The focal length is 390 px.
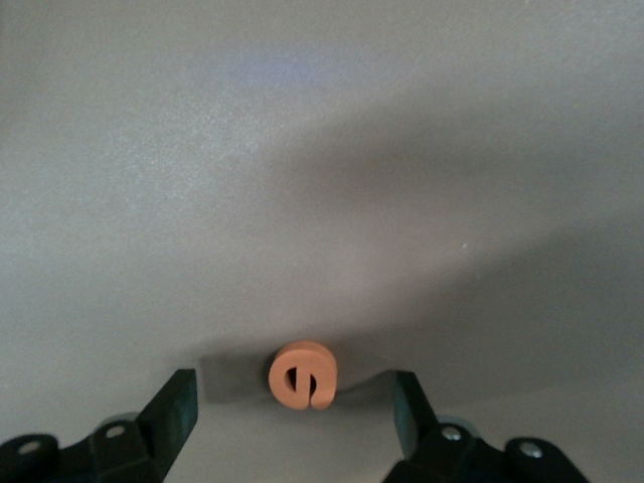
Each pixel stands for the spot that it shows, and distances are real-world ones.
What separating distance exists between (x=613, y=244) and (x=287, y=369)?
0.122 m

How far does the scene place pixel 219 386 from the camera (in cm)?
15.6

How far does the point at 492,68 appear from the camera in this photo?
12.4cm

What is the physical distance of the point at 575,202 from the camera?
130 mm

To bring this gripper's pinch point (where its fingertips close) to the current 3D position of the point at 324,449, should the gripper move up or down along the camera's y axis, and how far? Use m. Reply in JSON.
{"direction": "down", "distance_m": 0.025}

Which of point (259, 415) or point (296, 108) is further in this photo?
point (259, 415)

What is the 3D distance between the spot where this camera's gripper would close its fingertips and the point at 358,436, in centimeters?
3.1

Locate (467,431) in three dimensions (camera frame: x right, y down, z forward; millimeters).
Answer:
(40, 53, 108)

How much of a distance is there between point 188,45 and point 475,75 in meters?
0.095

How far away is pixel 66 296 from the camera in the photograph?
0.502 feet

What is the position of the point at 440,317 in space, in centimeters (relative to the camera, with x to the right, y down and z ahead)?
(4.2, 2.7, 14.3)

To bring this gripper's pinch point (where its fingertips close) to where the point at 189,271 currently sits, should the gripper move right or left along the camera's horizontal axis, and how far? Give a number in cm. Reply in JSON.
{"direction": "left", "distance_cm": 4.0}

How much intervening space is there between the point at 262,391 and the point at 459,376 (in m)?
0.077

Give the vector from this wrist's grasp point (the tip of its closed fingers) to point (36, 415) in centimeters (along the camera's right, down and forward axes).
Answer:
(-11.3, 1.4, 0.2)

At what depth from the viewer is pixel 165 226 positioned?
14.4 cm

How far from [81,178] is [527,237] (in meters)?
0.162

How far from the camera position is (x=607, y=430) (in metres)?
0.147

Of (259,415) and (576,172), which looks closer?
(576,172)

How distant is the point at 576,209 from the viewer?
131 mm

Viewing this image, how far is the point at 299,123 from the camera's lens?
132mm

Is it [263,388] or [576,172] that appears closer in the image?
[576,172]

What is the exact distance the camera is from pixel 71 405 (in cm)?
16.4

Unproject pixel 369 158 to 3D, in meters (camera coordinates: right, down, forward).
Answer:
(0.015, -0.029, 0.133)

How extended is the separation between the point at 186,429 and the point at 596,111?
17.8cm

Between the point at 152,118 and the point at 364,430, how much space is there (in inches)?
5.62
